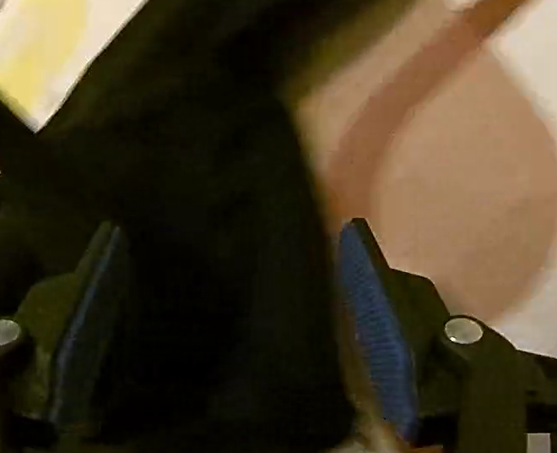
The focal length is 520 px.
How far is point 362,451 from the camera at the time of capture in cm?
14.5

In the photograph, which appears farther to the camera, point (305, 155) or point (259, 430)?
point (305, 155)

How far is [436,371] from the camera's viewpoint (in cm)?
7.8

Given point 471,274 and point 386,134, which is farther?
point 386,134

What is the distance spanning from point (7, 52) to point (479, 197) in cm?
50.8

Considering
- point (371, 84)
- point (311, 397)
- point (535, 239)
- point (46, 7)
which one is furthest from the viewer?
point (46, 7)

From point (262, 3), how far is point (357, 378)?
136 millimetres

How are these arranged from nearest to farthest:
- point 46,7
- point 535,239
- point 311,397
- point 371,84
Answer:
point 535,239, point 311,397, point 371,84, point 46,7

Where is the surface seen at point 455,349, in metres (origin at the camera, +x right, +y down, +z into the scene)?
(0.027, 0.020, 0.077)

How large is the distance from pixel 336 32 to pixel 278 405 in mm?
134

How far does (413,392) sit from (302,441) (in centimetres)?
8.9

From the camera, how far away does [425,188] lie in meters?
0.152

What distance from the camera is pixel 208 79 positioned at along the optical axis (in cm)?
19.5

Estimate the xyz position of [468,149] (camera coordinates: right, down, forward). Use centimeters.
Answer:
(5.7, -2.1, 14.6)

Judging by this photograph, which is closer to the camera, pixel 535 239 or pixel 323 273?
pixel 535 239

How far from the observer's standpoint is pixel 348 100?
0.179m

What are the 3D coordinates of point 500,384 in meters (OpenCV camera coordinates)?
(0.032, 0.025, 0.069)

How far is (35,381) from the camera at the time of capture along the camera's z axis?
7.0 cm

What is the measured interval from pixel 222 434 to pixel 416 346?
0.105 meters

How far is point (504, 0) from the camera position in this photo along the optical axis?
145 mm

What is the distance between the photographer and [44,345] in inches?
2.98

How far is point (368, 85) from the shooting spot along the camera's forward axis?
0.571ft

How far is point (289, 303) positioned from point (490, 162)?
7.3cm
